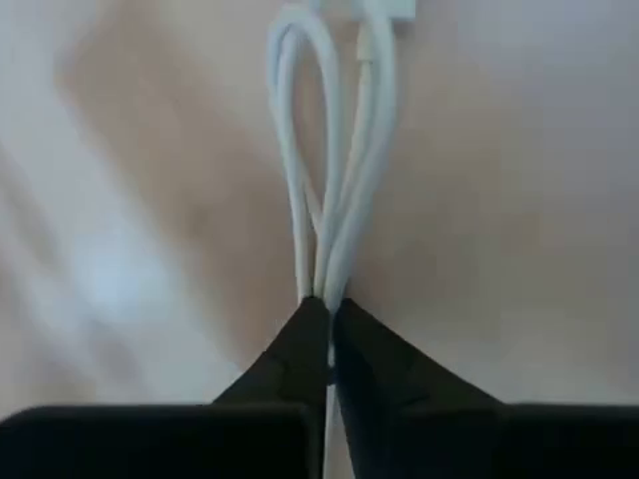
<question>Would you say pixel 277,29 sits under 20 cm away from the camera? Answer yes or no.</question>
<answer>Yes</answer>
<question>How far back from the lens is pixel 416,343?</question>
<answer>10.7 cm</answer>
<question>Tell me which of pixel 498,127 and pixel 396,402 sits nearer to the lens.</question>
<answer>Pixel 396,402</answer>
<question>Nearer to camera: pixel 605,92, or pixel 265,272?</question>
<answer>Pixel 605,92</answer>
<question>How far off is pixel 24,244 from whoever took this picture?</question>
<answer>14.0 cm</answer>
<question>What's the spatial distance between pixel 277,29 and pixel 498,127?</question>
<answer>5.1 cm</answer>
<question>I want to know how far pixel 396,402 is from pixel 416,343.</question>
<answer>4.8 cm</answer>
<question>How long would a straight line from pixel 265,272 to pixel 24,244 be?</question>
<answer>8.8 cm</answer>
